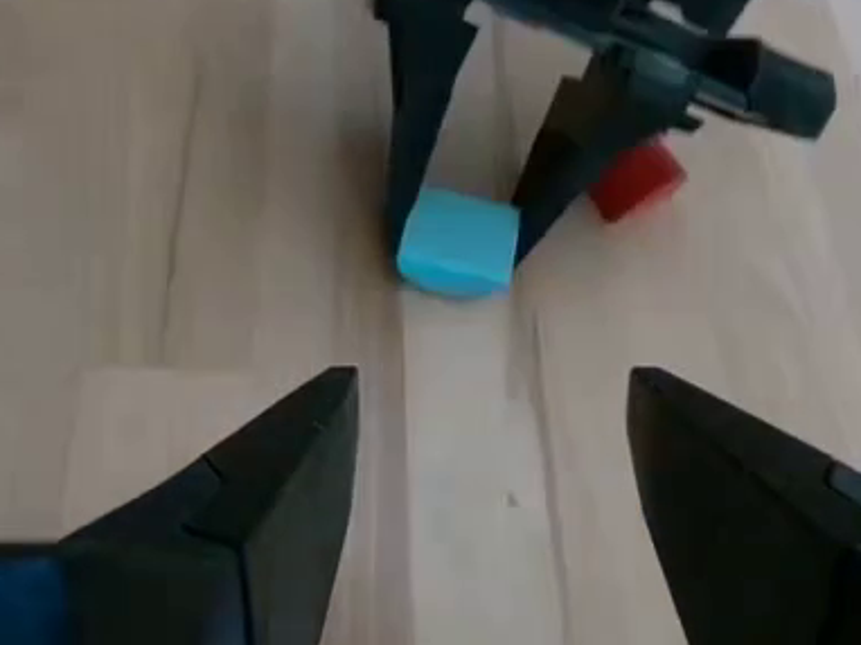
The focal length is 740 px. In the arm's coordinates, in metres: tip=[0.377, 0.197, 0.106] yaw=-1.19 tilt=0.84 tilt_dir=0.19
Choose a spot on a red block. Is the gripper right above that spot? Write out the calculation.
Red block: at (638, 181)
Where the gripper would land: (374, 506)
Gap right in the picture ≈ 0.091 m
Gap up in the picture ≈ 0.115 m
Picture right, in the arm's axes = (cos(yaw), sin(yaw)) = (cos(-1.19), sin(-1.19)) = (0.372, -0.928)
Picture up, in the arm's axes = (-sin(yaw), cos(yaw)) = (0.928, 0.372)
Move = gap right × picture right + gap up × picture up = 0.091 × (0.372, -0.928) + 0.115 × (0.928, 0.372) = (0.141, -0.042) m
New position = tip + move = (0.377, 0.197) + (0.141, -0.042) = (0.518, 0.155) m
Length of the move = √(0.141² + (-0.042)²) = 0.147 m
Lined up (within 0.02 m)? 0.147 ≥ 0.02, so no
